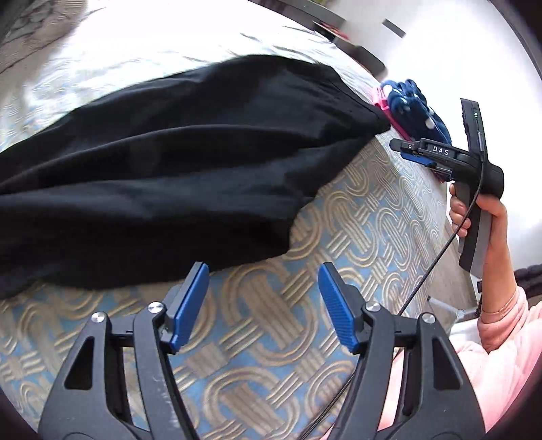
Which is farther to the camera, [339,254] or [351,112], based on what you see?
[351,112]

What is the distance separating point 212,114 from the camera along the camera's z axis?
19.6 cm

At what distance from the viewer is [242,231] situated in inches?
6.28

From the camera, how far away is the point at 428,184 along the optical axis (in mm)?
404

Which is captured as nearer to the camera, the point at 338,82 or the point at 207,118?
the point at 207,118

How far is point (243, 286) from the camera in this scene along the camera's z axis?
0.147 metres

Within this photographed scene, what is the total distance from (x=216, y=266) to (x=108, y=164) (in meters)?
0.119

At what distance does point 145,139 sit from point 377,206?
286 mm

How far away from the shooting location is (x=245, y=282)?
0.149m

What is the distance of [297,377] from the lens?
130 millimetres

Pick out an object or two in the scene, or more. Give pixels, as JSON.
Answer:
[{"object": "pants", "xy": [152, 152]}, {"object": "pink sleeve", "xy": [501, 325]}]

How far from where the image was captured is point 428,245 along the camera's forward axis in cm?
29.8

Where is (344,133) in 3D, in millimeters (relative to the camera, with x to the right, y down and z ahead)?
(115, -116, 263)

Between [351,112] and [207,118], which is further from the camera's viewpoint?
[351,112]

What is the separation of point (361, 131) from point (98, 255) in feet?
1.172

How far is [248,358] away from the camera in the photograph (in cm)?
12.5

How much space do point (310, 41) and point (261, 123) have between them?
2.267 ft

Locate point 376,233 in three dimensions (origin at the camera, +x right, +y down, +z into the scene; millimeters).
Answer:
(146, 23, 239)
